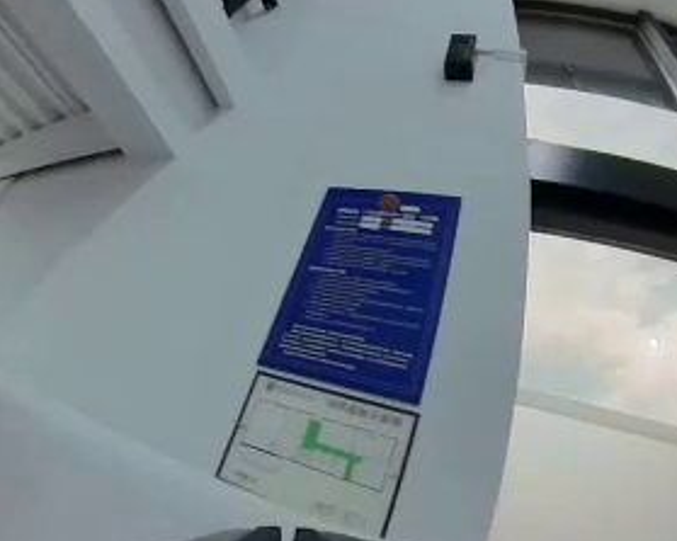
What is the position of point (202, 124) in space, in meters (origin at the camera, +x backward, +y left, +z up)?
(-1.258, 0.469, 0.533)

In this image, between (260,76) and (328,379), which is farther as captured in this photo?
(260,76)

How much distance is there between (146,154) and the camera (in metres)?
1.206

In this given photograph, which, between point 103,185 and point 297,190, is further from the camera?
point 103,185

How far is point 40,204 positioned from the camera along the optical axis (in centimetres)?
133.2

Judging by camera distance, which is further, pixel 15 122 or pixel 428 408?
pixel 15 122

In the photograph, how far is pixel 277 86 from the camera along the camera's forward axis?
50.21 inches

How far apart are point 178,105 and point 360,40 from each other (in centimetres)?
71.4

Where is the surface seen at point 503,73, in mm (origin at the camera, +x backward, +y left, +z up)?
(-1040, -488, 595)

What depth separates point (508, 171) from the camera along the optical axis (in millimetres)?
802

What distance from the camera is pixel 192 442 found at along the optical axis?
0.573m

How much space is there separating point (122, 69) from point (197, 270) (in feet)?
2.196

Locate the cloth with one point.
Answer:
[13, 464]

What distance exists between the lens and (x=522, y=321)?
0.600m

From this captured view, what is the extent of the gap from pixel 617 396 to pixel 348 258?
2.587 feet

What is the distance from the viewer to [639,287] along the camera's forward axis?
3.219 feet

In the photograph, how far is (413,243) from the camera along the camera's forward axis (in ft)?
2.383

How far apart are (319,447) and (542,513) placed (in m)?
0.562
